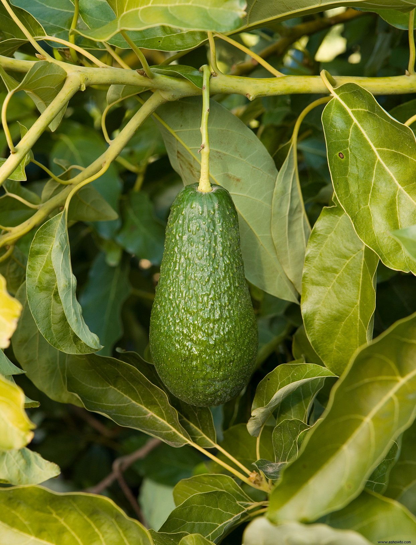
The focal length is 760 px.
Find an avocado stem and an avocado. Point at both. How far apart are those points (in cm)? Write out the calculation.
Avocado stem: pixel (204, 134), depth ≈ 41.5 cm
Avocado: pixel (203, 301), depth ≈ 41.5 cm
Gap across the image ≈ 9.2 cm
Depth gap = 41.5 − 41.5 = 0.0 cm
Distance = √(gap across the image² + depth gap²) = √(9.2² + 0.0²) = 9.2 cm
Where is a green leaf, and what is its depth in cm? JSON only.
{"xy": [236, 178], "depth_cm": 47.5}
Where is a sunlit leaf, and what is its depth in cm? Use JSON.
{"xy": [338, 290], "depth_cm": 44.8}
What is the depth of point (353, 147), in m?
0.432
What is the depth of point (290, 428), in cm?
43.5
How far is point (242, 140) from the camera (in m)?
0.470
